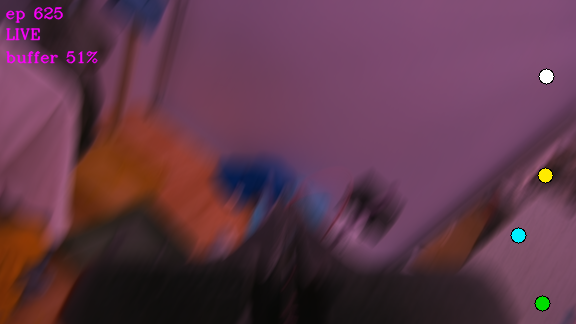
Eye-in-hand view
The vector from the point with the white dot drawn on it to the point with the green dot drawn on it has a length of 2.242 metres.
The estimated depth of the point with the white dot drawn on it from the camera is 0.633 metres.
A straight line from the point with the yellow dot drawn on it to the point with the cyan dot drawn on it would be 0.887 metres long.
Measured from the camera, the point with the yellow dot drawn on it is 2.528 metres away.
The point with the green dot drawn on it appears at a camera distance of 2.079 metres.
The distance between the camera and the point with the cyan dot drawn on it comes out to 2.046 metres.
